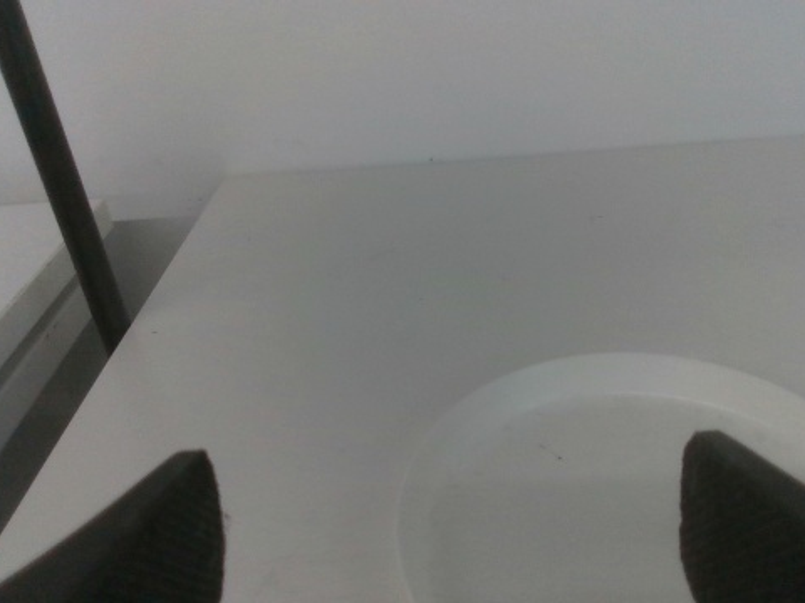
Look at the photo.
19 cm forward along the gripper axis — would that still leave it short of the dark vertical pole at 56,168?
yes

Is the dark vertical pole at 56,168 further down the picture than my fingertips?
No.

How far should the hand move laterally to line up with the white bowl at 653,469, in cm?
Just about 9 cm right.

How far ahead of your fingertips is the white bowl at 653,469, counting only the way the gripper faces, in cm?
About 17 cm along the axis.

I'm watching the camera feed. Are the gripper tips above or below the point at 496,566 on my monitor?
In the photo, the gripper tips are above the point at 496,566.

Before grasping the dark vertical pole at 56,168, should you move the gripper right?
no

